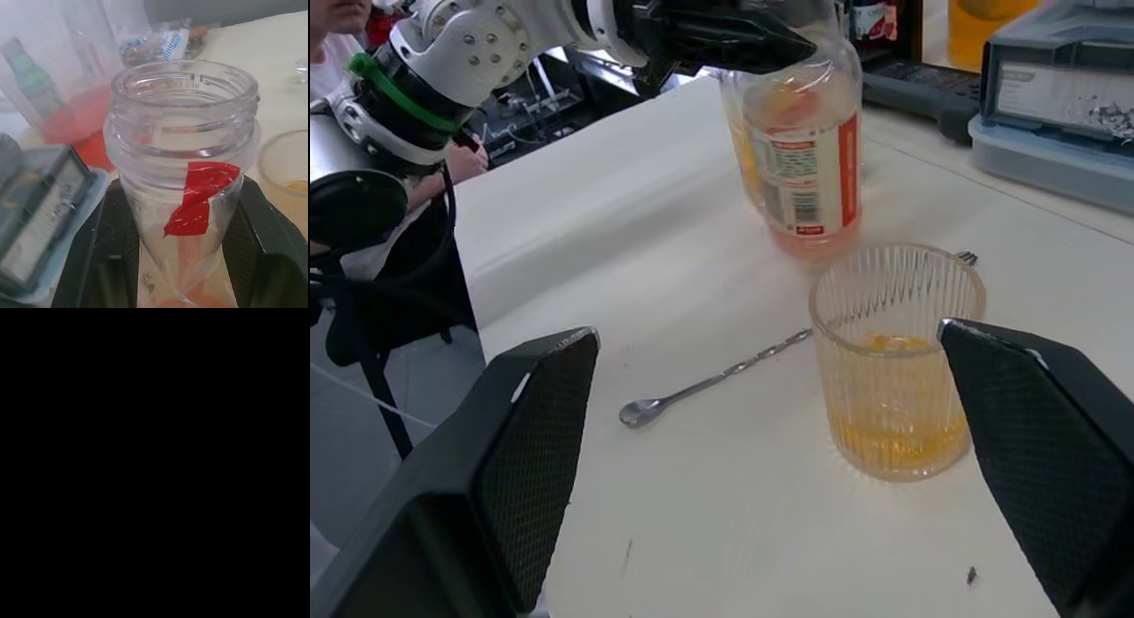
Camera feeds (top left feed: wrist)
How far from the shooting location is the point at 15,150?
291mm

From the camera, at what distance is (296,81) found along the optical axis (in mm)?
400

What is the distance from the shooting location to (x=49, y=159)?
29.4cm

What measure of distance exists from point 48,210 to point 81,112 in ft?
0.41

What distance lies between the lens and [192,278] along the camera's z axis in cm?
8.2

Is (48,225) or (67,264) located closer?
(67,264)

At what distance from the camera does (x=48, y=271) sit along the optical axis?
261 millimetres

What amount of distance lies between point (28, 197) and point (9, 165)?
0.06 metres

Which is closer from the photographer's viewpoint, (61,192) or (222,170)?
(222,170)

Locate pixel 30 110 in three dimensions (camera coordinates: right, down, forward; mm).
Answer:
(-152, -53, 308)

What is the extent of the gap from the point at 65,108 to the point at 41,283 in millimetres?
195

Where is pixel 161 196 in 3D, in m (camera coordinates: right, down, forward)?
(0.002, 0.010, 0.061)

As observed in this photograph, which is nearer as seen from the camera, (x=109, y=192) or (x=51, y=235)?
(x=109, y=192)

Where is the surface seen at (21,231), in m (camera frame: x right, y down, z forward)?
(-0.128, 0.075, 0.241)

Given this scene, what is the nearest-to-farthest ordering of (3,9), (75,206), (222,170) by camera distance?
(222,170) → (3,9) → (75,206)

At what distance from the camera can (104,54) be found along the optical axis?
0.32m

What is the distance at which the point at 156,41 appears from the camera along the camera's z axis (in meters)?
0.54

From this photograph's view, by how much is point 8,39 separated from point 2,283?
235 millimetres

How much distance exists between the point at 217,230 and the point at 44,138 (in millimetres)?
326

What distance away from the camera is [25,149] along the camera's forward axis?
1.065 feet

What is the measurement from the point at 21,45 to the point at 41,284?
246 millimetres

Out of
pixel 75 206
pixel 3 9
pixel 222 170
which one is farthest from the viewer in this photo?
pixel 75 206

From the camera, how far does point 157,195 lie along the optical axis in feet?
0.20
